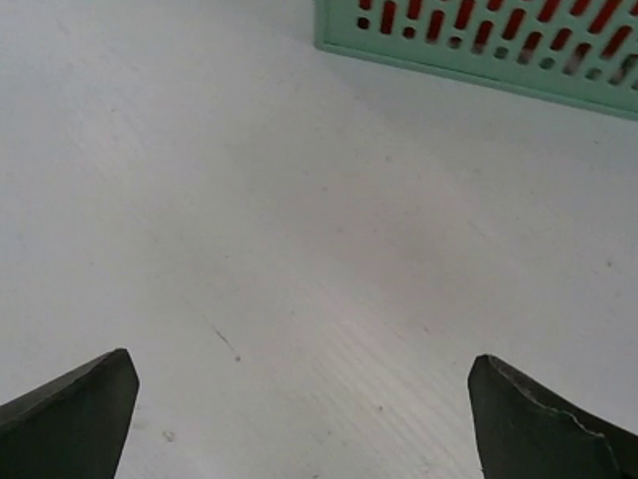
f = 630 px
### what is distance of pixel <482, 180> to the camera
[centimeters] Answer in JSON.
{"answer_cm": 33.5}

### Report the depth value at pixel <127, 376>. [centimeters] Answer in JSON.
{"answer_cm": 14.4}

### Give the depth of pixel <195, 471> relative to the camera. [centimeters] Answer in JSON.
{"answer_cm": 28.3}

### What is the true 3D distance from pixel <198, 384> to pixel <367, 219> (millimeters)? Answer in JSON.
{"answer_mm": 118}

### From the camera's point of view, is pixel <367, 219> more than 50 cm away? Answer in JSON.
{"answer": false}

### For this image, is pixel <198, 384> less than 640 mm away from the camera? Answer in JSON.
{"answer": true}

